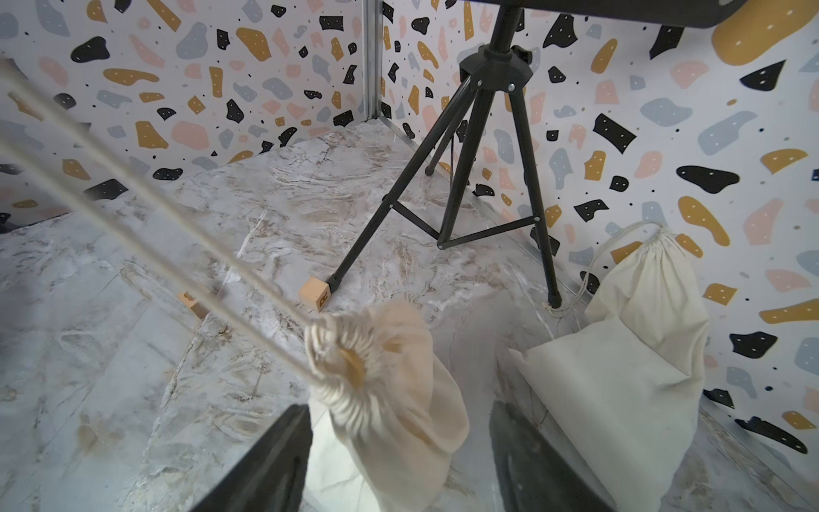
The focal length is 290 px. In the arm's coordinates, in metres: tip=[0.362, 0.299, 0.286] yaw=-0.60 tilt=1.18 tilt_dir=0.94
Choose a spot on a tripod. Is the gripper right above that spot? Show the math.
Tripod: at (496, 70)
Going straight down, the gripper lands at: (382, 489)
Offset right in the image ≈ 0.081 m
Offset up in the image ≈ 0.266 m
Image right, in the arm's axes = (cos(yaw), sin(yaw)) = (cos(-0.60), sin(-0.60)) = (0.825, -0.565)
Image up, in the arm's axes = (-sin(yaw), cos(yaw)) = (0.565, 0.825)
Move = offset right · image right + offset up · image up = 0.081 · (0.825, -0.565) + 0.266 · (0.565, 0.825) = (0.217, 0.174) m
Goal = tip + move = (0.362, 0.299) + (0.217, 0.174) = (0.579, 0.473) m
Distance to move = √(0.217² + 0.174²) = 0.278 m
Lined up (within 0.02 m)? 0.278 ≥ 0.02, so no
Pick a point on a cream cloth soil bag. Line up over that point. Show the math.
Cream cloth soil bag: at (615, 377)
Going straight down, the gripper lands at: (382, 489)
Offset right in the image ≈ 0.226 m
Offset up in the image ≈ 0.080 m
Image right, in the arm's axes = (cos(yaw), sin(yaw)) = (cos(-0.60), sin(-0.60)) = (0.825, -0.565)
Image up, in the arm's axes = (-sin(yaw), cos(yaw)) = (0.565, 0.825)
Move = offset right · image right + offset up · image up = 0.226 · (0.825, -0.565) + 0.080 · (0.565, 0.825) = (0.232, -0.062) m
Goal = tip + move = (0.362, 0.299) + (0.232, -0.062) = (0.594, 0.237) m
Distance to move = √(0.232² + (-0.062)²) = 0.240 m
Lined up already (within 0.02 m)? 0.240 ≥ 0.02, so no
